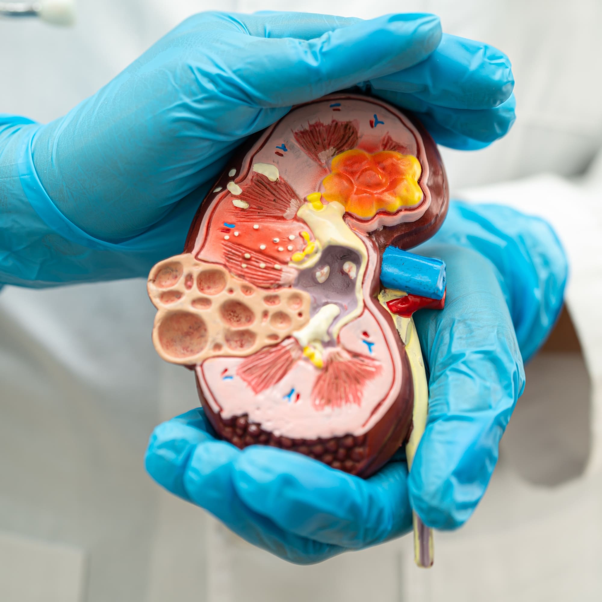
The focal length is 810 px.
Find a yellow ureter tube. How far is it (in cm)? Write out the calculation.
Position in the image: (417, 418)
Opposite edges: (400, 290), (426, 565)
Size in the image = √((426 − 400)² + (565 − 290)²) = 276 px
Real size ≈ 7.8 cm
Distance from the camera = focal length × real size / size in the image = 810 × 7.8 / 276 = 22.9 cm
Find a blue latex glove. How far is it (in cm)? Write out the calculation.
Position in the image: (456, 425)
Opposite edges: (242, 536), (564, 268)
Size in the image = √((564 − 242)² + (536 − 268)²) = 419 px
Real size ≈ 11.4 cm
Distance from the camera = focal length × real size / size in the image = 810 × 11.4 / 419 = 22.0 cm
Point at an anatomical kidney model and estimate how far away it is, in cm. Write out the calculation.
Position in the image: (314, 289)
Opposite edges: (292, 448), (339, 94)
Size in the image = √((339 − 292)² + (448 − 94)²) = 357 px
Real size ≈ 10.4 cm
Distance from the camera = focal length × real size / size in the image = 810 × 10.4 / 357 = 23.6 cm
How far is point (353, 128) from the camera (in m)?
0.253
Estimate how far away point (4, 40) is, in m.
0.320
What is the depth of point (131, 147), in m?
0.240
